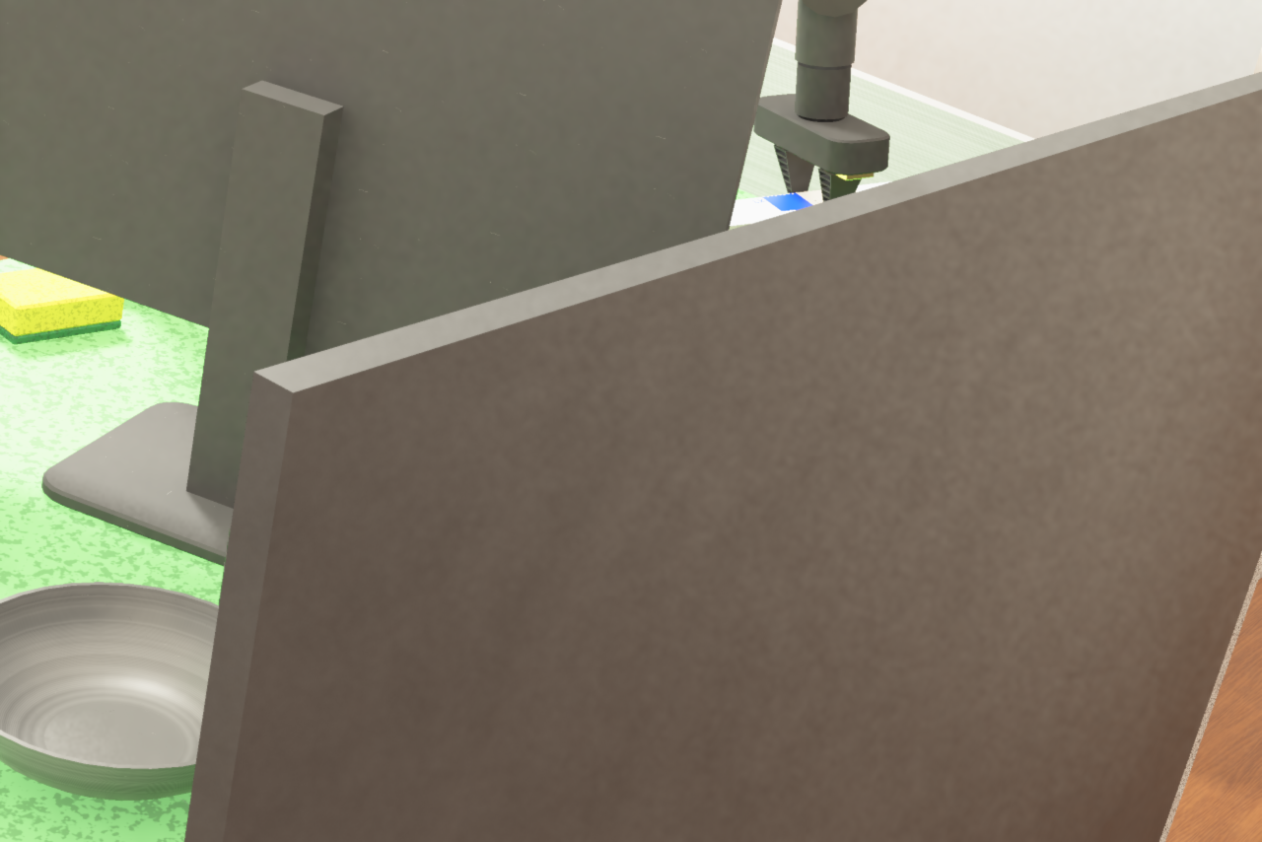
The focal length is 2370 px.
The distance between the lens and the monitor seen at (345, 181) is 1.43 m.
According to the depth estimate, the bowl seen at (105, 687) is 1.30 m from the camera.
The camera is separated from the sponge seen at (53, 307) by 1.68 m.
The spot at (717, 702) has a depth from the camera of 1.27 m.
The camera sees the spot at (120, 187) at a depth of 1.48 m.
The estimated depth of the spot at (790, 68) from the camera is 2.25 m.
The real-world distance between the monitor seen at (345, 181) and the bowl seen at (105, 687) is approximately 0.34 m.
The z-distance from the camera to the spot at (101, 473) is 1.51 m.
